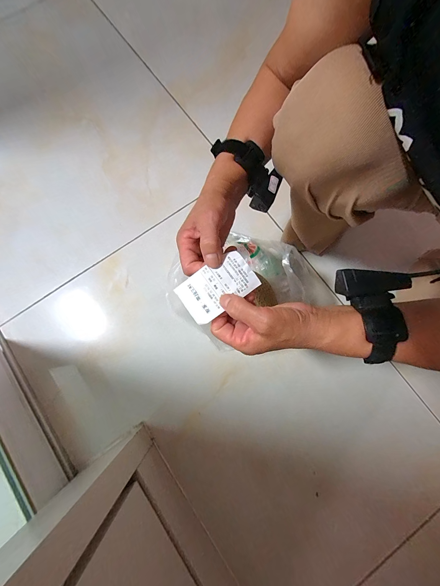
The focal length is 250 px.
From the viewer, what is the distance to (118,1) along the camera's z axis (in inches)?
29.73

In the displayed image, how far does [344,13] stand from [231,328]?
298 mm

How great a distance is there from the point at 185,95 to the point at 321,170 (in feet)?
1.95

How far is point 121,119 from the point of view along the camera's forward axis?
632mm

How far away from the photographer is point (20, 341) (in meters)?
0.54

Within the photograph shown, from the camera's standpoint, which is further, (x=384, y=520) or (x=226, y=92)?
(x=226, y=92)

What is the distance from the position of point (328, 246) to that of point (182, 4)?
121.1cm

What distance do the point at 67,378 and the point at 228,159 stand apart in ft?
1.69

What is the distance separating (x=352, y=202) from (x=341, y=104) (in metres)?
0.09

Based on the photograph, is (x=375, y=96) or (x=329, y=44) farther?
(x=329, y=44)

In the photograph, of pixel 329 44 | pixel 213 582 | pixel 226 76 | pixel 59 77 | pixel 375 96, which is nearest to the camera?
pixel 375 96

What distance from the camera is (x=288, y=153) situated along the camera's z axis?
24.2cm

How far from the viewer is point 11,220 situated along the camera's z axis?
0.58 metres

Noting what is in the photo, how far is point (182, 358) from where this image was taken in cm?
52.7

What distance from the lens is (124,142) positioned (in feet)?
2.01

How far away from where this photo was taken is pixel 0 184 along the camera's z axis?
1.925ft

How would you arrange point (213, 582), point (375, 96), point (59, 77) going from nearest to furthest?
point (375, 96)
point (213, 582)
point (59, 77)

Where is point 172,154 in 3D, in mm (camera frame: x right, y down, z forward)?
(-116, -339, 604)

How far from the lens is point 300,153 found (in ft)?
0.75

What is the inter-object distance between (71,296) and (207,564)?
58.5 centimetres

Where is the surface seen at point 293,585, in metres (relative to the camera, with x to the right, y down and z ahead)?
(0.134, 0.535, 0.475)

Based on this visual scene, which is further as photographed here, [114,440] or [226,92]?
[226,92]

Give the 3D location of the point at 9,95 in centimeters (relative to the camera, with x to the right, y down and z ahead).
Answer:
(-68.3, -64.1, 79.1)
